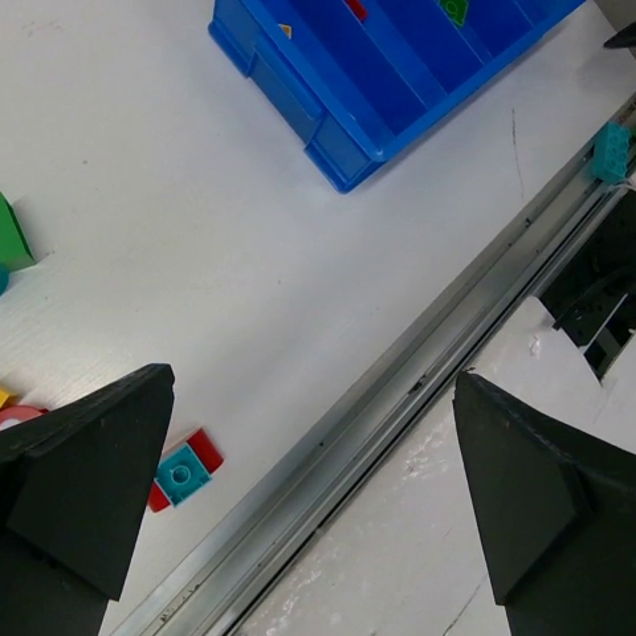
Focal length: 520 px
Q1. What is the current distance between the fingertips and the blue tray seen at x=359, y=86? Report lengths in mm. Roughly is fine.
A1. 410 mm.

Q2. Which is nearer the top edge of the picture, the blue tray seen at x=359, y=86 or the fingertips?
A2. The blue tray seen at x=359, y=86.

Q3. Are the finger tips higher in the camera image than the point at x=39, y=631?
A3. Yes.

